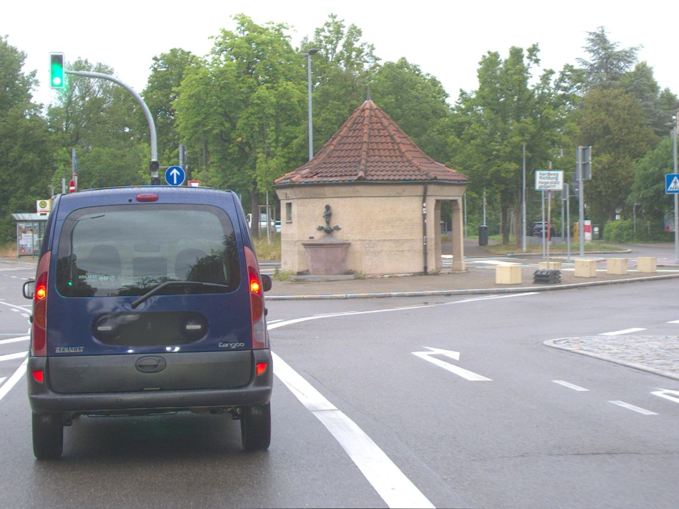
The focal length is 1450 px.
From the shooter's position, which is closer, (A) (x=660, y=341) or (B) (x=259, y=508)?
(B) (x=259, y=508)

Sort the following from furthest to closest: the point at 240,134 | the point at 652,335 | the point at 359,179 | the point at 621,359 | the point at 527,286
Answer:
the point at 240,134 > the point at 359,179 > the point at 527,286 > the point at 652,335 > the point at 621,359

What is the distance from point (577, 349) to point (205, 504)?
11.9 metres

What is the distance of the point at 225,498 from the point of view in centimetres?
854

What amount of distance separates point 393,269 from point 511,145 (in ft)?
84.0

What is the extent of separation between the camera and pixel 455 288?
34121mm

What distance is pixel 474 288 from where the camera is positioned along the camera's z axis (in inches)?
1337

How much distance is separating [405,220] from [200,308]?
29798 mm

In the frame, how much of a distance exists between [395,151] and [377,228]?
2.40m

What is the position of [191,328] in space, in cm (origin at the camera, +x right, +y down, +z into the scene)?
(-93, 46, 910)

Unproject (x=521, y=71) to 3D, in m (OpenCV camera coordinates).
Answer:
(8.39, -8.36, 66.84)

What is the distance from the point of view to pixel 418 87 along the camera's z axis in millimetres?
70674

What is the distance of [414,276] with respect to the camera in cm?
3845

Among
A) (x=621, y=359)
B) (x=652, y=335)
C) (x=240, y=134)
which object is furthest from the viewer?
(x=240, y=134)

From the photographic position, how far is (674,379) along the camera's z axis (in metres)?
15.3

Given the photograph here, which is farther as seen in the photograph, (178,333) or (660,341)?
(660,341)

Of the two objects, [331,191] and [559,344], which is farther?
[331,191]

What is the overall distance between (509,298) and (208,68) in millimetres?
42225

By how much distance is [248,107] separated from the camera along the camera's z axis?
235 ft

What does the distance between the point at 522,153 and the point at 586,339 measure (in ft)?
142

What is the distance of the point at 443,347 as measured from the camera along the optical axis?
20297 mm

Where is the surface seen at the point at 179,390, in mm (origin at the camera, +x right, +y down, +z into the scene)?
(-994, 839, 9056)

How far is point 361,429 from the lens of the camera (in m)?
11.2
